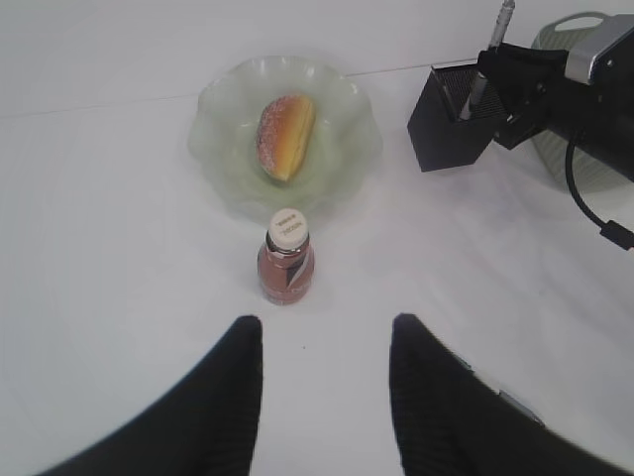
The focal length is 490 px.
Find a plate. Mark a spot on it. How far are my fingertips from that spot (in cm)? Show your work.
Where the fingertips would meet: pixel (327, 350), depth ≈ 12.0 cm
Plate: pixel (347, 143), depth ≈ 59.9 cm
Ahead = object depth - fingertip depth = 59.9 - 12.0 = 47.9 cm
Right of the fingertips ≈ 3.4 cm
Down from the fingertips ≈ -12.8 cm
Total distance = √(ahead² + right² + down²) = √(47.9² + 3.4² + (-12.8)²) = 49.7 cm
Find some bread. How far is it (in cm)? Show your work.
Pixel: (287, 121)
Opposite edges: (259, 129), (308, 141)
Apparent size = √((308 - 259)² + (141 - 129)²) = 50 px
Real size ≈ 5.8 cm
Distance = focal length · real size / apparent size = 490 · 5.8 / 50 = 56.8 cm
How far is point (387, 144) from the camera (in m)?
0.63
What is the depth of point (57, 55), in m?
0.64
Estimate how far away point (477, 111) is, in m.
0.53
